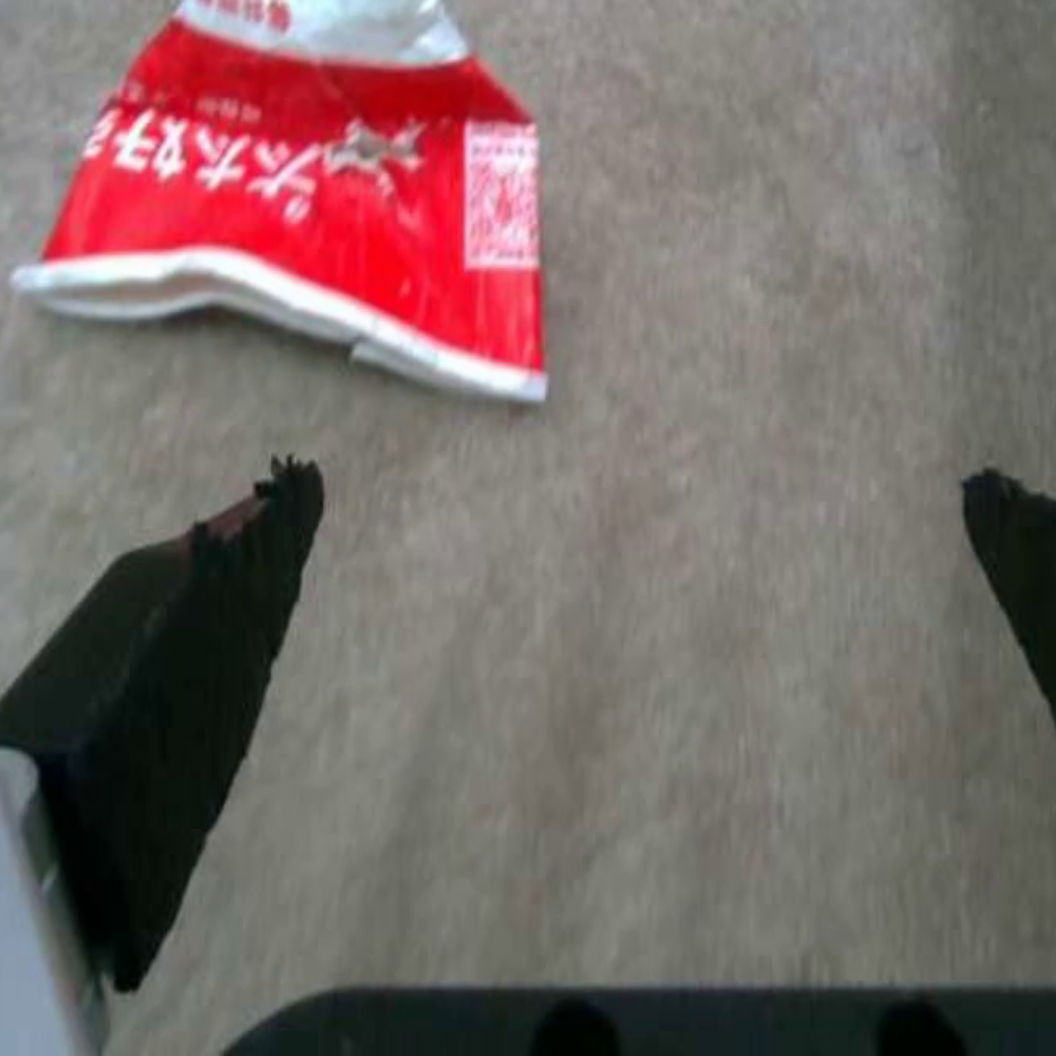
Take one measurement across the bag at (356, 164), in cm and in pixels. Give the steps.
Real size ≈ 14.9 cm
Edges: (100, 115), (538, 200)
Apparent size = √((538 - 100)² + (200 - 115)²) = 446 px
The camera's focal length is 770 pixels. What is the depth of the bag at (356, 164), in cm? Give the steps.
Distance = focal length × real size / apparent size = 770 × 14.9 / 446 = 25.7 cm
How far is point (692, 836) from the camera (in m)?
0.22
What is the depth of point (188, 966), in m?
0.18
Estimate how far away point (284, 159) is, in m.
0.26
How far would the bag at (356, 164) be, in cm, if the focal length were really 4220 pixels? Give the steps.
Distance = focal length × real size / apparent size = 4220 × 14.9 / 446 = 141.0 cm
